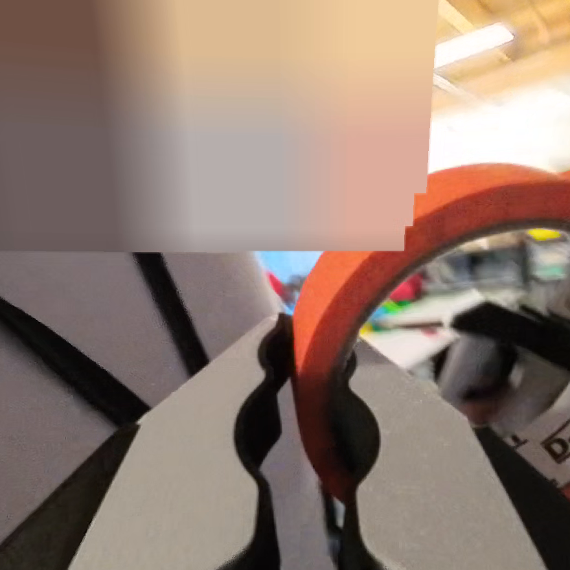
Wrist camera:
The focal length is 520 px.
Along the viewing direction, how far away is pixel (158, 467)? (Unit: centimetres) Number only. 8.3
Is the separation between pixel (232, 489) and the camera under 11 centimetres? Yes.
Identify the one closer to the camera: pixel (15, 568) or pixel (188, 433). pixel (15, 568)
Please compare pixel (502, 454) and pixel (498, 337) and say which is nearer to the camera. pixel (502, 454)
